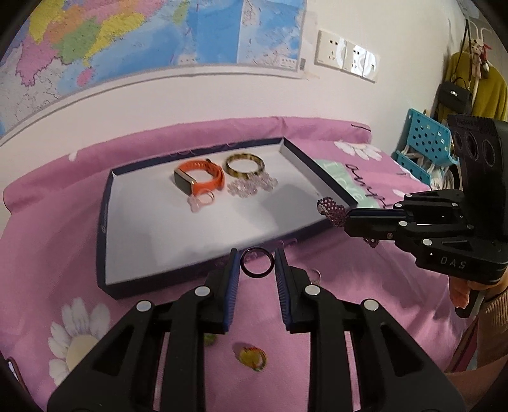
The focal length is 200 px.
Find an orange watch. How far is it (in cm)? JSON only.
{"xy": [184, 182], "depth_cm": 23.3}
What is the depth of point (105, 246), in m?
0.152
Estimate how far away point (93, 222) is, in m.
0.188
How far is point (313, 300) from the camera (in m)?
0.071
